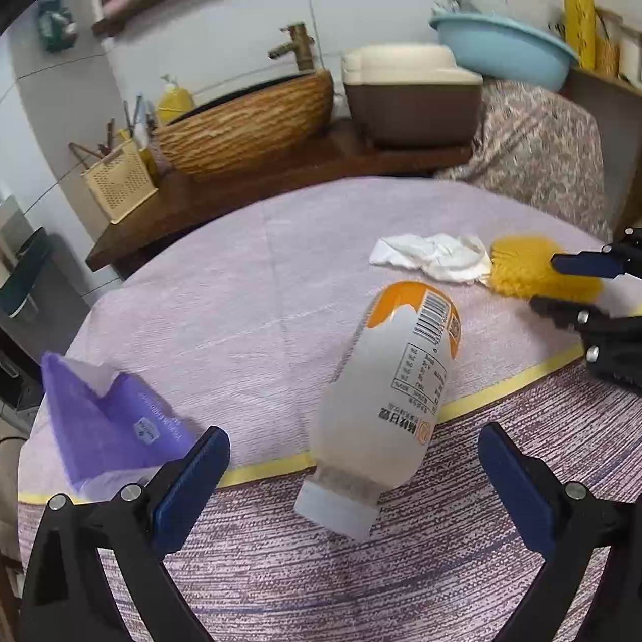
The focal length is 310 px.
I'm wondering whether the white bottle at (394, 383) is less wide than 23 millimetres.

no

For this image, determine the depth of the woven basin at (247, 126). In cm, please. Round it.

40 centimetres

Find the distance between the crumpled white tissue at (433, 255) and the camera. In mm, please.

235 millimetres

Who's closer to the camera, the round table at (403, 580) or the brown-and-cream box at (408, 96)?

the round table

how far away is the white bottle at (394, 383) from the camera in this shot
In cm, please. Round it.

14 centimetres

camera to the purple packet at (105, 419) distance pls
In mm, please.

160 millimetres

